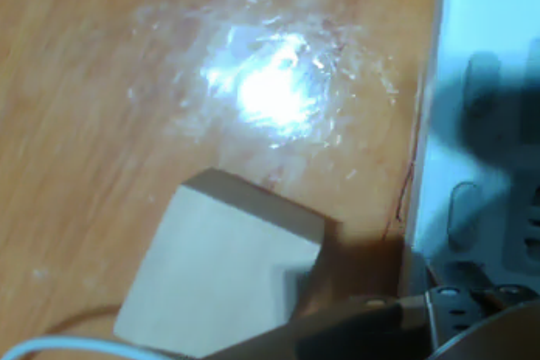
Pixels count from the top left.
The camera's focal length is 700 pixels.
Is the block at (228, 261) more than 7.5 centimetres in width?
No.

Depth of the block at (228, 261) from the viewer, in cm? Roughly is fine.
Around 21 centimetres.

